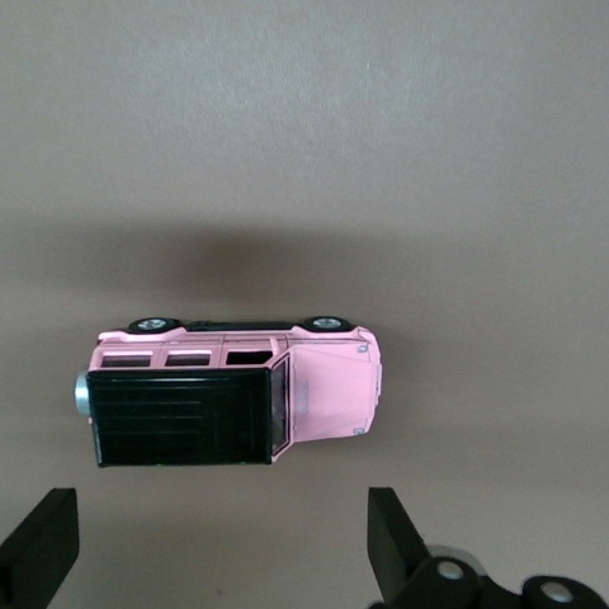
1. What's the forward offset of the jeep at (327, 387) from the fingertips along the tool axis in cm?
4.8 cm
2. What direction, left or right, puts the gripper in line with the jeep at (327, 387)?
right
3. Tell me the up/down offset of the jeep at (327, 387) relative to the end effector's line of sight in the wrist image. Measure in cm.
up: 2.5 cm
